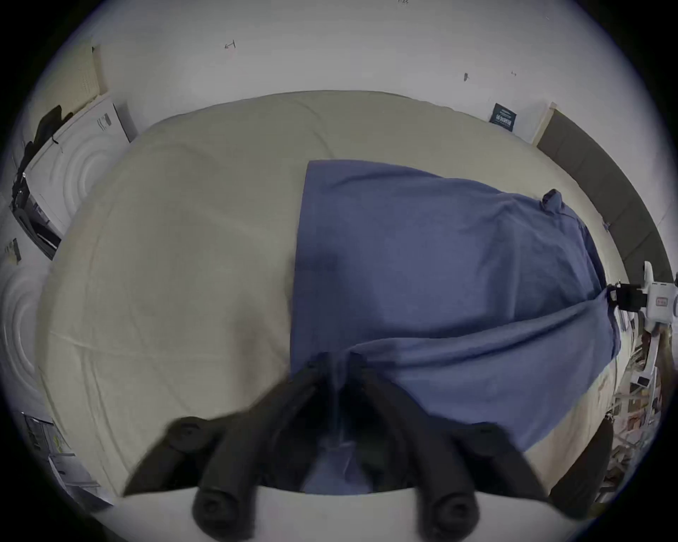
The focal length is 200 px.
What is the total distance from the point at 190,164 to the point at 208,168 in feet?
0.20

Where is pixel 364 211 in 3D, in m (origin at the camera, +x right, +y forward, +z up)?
(0.024, 0.188, 0.059)

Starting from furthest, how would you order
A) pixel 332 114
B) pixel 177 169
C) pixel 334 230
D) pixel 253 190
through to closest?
pixel 332 114 → pixel 177 169 → pixel 253 190 → pixel 334 230

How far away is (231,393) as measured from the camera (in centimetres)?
11.0

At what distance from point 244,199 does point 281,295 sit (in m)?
0.12

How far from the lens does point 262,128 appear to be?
300 millimetres

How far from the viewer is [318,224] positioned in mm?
179

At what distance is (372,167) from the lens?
0.21m

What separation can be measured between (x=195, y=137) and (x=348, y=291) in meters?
0.48

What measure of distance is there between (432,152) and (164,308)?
42.1 centimetres

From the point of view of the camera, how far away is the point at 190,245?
0.16 metres

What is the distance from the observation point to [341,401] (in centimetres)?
8.7

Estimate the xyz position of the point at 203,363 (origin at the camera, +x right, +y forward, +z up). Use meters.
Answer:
(-0.102, 0.117, -0.069)

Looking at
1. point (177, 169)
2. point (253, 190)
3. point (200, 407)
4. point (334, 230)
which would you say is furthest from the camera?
point (177, 169)

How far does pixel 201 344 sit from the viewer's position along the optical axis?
0.12m

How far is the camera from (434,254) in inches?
6.69

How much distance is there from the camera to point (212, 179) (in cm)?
21.5

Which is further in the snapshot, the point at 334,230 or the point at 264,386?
the point at 334,230

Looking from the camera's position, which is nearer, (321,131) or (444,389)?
(444,389)

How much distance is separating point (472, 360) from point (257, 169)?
1.006 feet

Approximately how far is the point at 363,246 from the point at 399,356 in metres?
0.09

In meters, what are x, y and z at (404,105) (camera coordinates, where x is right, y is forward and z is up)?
(0.203, 0.461, 0.517)
